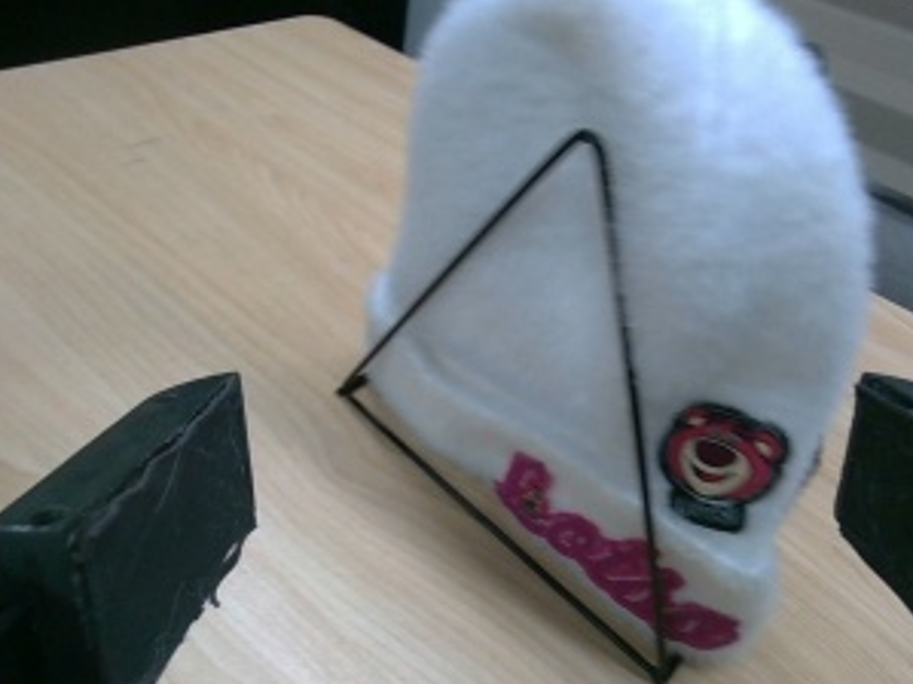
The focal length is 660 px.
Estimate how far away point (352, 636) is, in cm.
24.4
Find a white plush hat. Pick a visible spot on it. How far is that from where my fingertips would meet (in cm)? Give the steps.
Where the fingertips would meet: pixel (539, 407), depth ≈ 11.2 cm
White plush hat: pixel (676, 71), depth ≈ 16.5 cm
Ahead = object depth - fingertip depth = 16.5 - 11.2 = 5.3 cm
Right of the fingertips ≈ 3.9 cm
Down from the fingertips ≈ -8.0 cm
Distance = sqrt(ahead^2 + right^2 + down^2) = sqrt(5.3^2 + 3.9^2 + (-8.0)^2) = 10.4 cm
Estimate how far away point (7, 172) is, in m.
0.410
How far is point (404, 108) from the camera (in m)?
0.559
